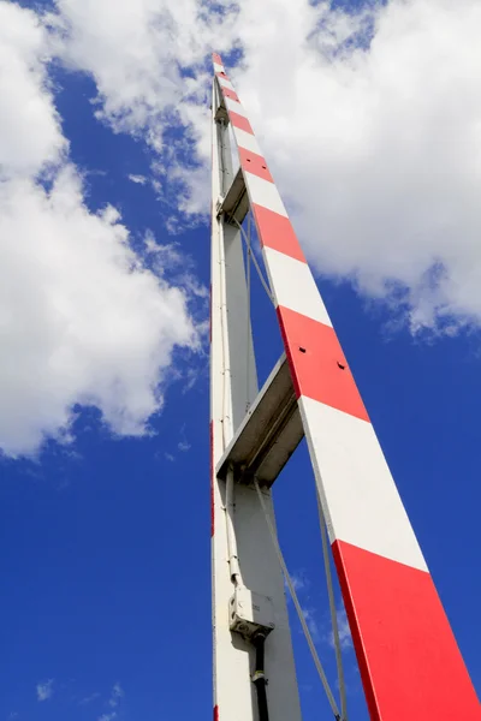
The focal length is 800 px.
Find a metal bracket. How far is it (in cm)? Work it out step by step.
Pixel: (266, 431)
Edges: (244, 482), (285, 357)
Span in pixels = √((285 - 244)² + (482 - 357)²) = 132 px
Real span ≈ 27.0 cm
Depth = focal length · real span / span in pixels = 800 · 27.0 / 132 = 163.6 cm
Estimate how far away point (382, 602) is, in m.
1.088
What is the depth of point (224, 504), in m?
1.641
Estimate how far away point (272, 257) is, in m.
1.730
